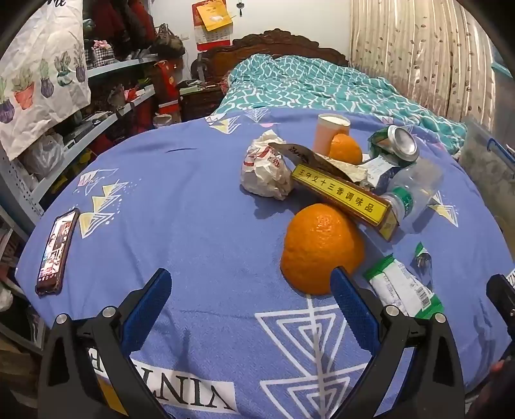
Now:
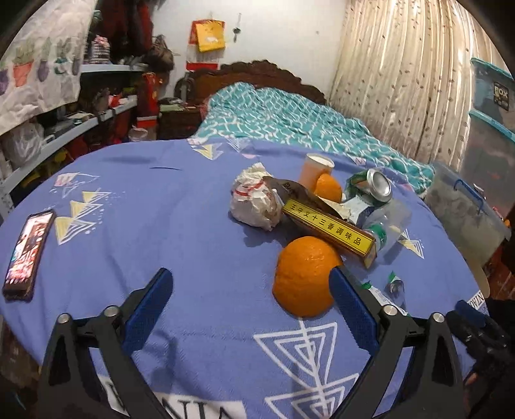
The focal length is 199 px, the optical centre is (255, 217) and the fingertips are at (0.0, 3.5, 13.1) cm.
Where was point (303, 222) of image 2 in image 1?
[311, 189]
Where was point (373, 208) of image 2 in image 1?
[398, 168]
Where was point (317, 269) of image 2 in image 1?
[324, 242]
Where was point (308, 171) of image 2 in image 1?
[322, 132]
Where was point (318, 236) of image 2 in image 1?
[329, 202]
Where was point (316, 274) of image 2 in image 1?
[322, 248]
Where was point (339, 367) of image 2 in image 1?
[345, 355]
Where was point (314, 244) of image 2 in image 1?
[321, 213]
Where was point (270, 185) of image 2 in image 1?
[276, 151]
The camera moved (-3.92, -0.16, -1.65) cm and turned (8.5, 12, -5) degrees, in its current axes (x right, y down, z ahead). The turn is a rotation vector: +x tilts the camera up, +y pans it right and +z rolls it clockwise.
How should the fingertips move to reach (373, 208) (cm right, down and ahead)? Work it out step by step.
Match in image 1: (398, 168)
Lens distortion: too large to triangulate
Estimated depth ≈ 29.7 cm
Right of the camera ≈ 20.2 cm
Down from the camera ≈ -1.6 cm
Offset = (right, down, depth) - fingertips = (20.2, -1.6, 29.7) - (0.0, 3.5, 13.1) = (20.2, -5.1, 16.6) cm
Between the fingers? no
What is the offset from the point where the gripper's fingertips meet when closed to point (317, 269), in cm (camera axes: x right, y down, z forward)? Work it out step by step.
Match in image 1: (324, 242)
Lens distortion: small
With the camera's turn undone = (324, 242) rotated by (-8.5, -12, 5) degrees = (278, 275)
Parallax in x = 278 - 317 = -39 px
Pixels from centre = 278 - 255 = 23 px
Depth = (focal length * move right - pixels from centre * move ahead) / parallax = (199 * (-3.92) - 23 * (-1.65)) / (-39) = (-780.08 - (-37.95)) / (-39) = -742.13 / (-39) = 19.0 cm
Right of the camera ≈ 6.4 cm
Down from the camera ≈ 5.3 cm
Offset = (right, down, depth) - fingertips = (6.4, 5.3, 19.0) - (0.0, 3.5, 13.1) = (6.4, 1.8, 5.9) cm
Between the fingers? no
